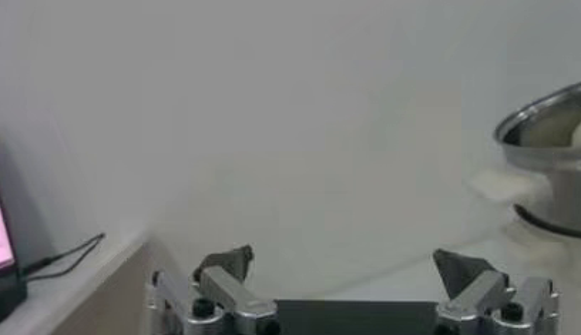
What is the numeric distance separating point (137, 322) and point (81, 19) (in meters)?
0.491

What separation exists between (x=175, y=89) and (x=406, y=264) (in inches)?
17.77

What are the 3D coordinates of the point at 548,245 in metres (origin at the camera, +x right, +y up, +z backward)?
(0.215, -0.065, -0.377)

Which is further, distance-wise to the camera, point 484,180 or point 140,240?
point 140,240

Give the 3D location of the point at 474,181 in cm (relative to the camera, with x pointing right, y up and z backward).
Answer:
(16.8, -1.3, -41.4)

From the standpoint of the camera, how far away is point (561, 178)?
1.108 feet

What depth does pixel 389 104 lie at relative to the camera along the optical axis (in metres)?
0.698

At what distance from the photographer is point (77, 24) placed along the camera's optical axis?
2.358 feet

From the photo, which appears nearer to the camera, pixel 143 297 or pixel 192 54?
pixel 192 54

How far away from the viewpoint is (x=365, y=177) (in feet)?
2.370

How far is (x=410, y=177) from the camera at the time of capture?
71.6 centimetres

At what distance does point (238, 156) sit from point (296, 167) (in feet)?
0.302

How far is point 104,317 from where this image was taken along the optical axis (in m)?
0.812

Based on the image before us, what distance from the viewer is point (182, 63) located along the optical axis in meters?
0.714

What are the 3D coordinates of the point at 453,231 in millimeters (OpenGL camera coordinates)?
(258, -101, -726)

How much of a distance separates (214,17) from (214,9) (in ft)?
0.041

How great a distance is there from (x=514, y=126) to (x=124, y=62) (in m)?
0.559

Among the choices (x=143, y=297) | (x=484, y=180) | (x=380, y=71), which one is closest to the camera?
(x=484, y=180)

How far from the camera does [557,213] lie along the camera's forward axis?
0.359m

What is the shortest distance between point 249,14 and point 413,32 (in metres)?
0.245

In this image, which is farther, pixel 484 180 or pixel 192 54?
pixel 192 54

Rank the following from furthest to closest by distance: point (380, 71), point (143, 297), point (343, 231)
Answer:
1. point (143, 297)
2. point (343, 231)
3. point (380, 71)

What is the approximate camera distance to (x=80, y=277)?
0.617 meters
